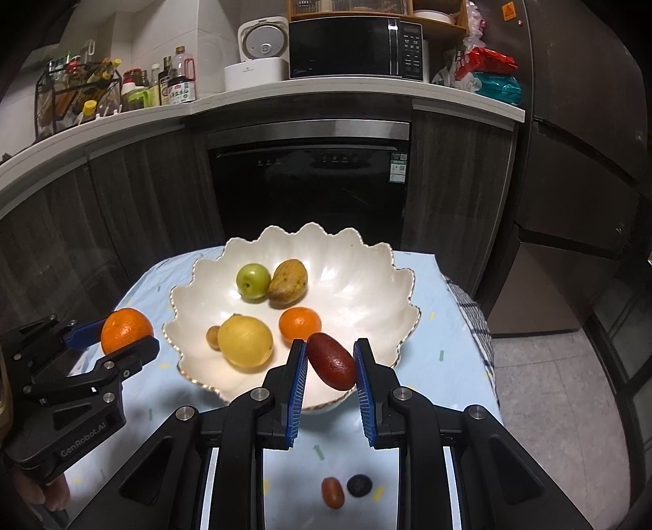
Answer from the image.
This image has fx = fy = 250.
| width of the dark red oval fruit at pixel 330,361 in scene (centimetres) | 1.7 |
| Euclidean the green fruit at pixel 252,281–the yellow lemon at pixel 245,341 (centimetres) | 10.9 |
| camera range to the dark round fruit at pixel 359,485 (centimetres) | 15.3 |
